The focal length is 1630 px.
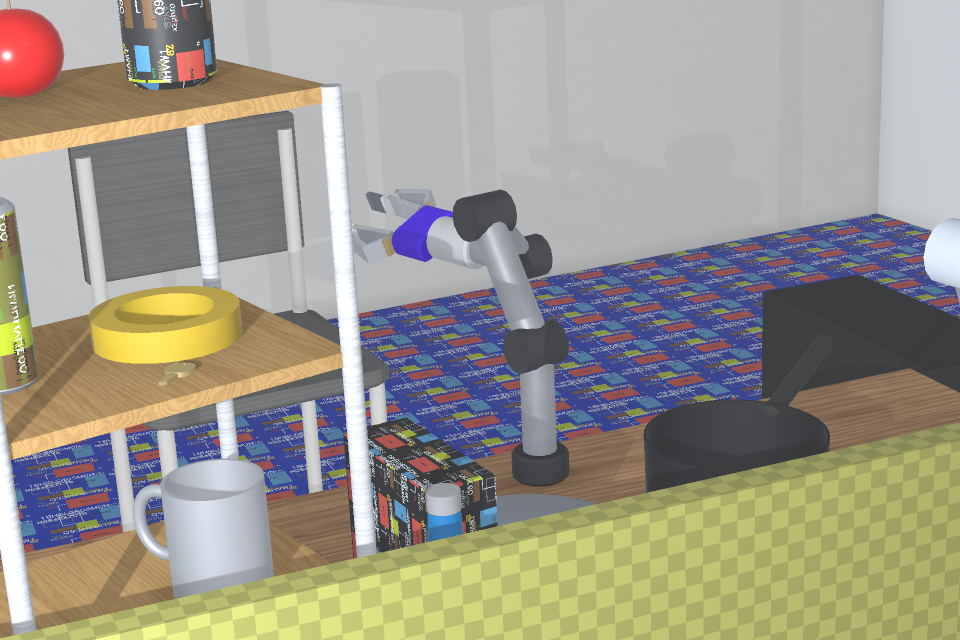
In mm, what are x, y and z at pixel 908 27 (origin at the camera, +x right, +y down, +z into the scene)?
(1328, -907, 5064)

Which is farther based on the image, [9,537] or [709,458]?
[709,458]

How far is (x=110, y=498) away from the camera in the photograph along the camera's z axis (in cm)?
349.8

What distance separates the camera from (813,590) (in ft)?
2.78

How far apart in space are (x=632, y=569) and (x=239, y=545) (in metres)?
0.51

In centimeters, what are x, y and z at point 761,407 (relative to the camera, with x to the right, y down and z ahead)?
(32.0, 9.9, 185.7)

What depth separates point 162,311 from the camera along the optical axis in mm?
1289

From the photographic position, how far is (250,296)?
14.640 ft

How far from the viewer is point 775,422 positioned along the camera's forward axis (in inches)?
72.94

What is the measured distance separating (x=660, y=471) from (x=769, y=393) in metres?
1.59

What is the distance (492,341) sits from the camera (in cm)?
434.2

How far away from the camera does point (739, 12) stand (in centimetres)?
491.7

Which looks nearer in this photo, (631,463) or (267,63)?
(631,463)

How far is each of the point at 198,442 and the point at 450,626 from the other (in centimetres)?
307.4

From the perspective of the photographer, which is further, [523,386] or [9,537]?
[523,386]

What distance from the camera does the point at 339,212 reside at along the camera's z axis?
1169mm

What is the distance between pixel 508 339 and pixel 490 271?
8.4 centimetres

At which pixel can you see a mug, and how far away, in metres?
(210, 527), 1.228 metres

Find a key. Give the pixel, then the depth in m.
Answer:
(177, 372), 1.172 m
